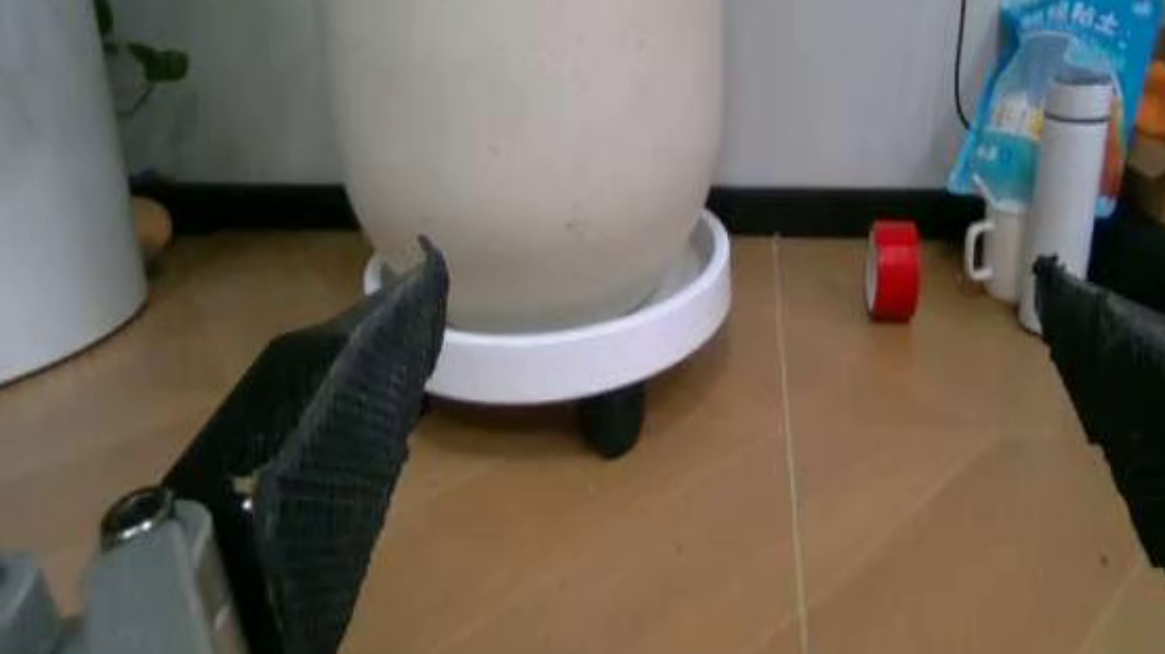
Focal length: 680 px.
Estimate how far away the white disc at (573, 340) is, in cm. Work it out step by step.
True size ≈ 29.0 cm
Endpoints: (448, 398), (729, 270)
Size in pixels = √((729 - 448)² + (398 - 270)²) = 309 px
Depth = focal length · true size / size in pixels = 680 · 29.0 / 309 = 63.8 cm
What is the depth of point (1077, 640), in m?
0.47
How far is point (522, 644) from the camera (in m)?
0.47
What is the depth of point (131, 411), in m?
0.72
